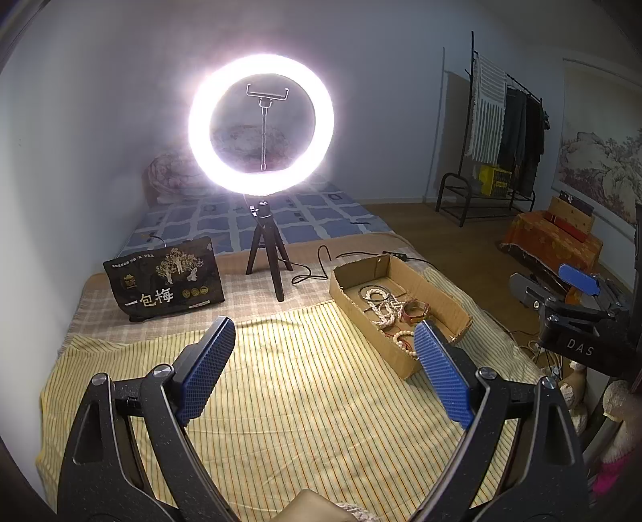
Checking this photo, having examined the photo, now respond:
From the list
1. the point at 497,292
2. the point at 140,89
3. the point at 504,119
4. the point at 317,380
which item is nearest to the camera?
the point at 317,380

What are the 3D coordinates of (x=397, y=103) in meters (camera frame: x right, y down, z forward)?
(0.600, -1.197, 1.652)

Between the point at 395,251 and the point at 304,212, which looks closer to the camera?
the point at 395,251

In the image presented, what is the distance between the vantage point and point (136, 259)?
367 mm

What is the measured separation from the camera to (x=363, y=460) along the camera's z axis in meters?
0.234

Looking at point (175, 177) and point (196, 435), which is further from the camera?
point (175, 177)

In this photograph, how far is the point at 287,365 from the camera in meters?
0.371

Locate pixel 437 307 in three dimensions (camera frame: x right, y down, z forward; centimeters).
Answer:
(23.6, 10.9, 45.8)

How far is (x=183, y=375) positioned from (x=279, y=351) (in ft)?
1.153

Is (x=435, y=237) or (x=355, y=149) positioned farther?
(x=355, y=149)

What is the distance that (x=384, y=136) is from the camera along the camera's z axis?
1.780 m

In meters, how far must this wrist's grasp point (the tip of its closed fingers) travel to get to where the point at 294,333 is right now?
0.322

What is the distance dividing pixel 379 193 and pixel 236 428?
2.026 m

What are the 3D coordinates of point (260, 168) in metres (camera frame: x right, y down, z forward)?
(-0.112, -0.154, 0.421)

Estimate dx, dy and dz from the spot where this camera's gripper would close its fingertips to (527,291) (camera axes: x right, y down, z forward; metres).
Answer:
(0.153, -0.007, 0.004)

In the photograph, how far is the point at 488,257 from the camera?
137.2 cm

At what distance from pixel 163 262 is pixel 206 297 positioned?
116 mm

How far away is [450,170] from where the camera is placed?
2.122m

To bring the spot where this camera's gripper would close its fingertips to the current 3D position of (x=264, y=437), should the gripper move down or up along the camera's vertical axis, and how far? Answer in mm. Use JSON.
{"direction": "down", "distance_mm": 212}

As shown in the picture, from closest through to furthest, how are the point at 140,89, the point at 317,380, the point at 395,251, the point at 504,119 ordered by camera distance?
the point at 317,380 < the point at 395,251 < the point at 140,89 < the point at 504,119

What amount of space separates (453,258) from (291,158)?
1.278 metres

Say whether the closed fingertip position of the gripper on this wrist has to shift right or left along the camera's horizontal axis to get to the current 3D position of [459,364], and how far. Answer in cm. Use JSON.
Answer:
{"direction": "right", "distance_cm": 5.3}

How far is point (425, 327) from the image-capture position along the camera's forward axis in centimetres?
10.6

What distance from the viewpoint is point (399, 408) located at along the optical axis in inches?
11.92

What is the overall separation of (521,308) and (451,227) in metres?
0.957

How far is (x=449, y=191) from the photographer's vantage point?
2.244 meters

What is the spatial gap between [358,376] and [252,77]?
20.16 inches
